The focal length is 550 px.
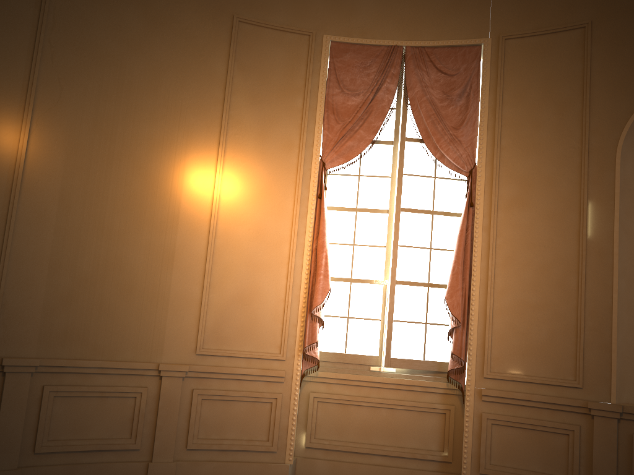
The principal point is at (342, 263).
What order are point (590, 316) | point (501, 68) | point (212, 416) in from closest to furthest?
1. point (590, 316)
2. point (212, 416)
3. point (501, 68)

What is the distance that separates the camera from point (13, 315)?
3656 mm

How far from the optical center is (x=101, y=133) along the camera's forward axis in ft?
13.3

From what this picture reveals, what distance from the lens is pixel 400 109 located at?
4.87 m

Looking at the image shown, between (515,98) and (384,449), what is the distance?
3058mm

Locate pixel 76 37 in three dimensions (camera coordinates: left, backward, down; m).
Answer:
(1.93, -3.99, -1.64)

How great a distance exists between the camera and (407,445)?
450cm

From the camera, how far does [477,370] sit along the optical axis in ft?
13.9

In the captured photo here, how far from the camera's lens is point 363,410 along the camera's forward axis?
4.57 meters

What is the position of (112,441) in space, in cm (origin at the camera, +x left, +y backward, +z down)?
(165, -394, 129)

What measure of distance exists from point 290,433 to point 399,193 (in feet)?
7.09

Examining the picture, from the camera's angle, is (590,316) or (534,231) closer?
(590,316)

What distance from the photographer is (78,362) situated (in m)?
3.84

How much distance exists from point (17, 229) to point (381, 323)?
2782 mm

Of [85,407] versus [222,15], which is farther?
[222,15]

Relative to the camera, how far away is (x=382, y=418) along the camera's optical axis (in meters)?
4.55

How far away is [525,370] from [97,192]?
135 inches

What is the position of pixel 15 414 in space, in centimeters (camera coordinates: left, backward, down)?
(214, -360, 99)

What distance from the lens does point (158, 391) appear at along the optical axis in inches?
162

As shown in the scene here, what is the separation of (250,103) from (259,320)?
1.80 meters

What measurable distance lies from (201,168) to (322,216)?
1.04 meters

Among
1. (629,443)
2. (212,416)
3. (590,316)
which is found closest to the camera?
(629,443)

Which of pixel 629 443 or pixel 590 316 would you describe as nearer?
pixel 629 443
